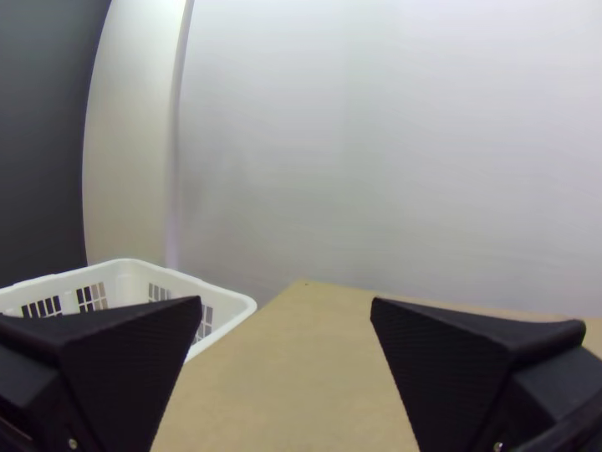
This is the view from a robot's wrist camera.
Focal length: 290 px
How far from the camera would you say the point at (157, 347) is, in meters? about 0.069 m
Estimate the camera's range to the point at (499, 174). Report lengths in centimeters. about 48.9 cm
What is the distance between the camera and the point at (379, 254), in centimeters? about 60.1 cm
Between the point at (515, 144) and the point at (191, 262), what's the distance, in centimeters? about 87.4 cm
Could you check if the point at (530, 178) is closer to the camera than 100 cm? yes
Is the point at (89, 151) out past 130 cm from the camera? no
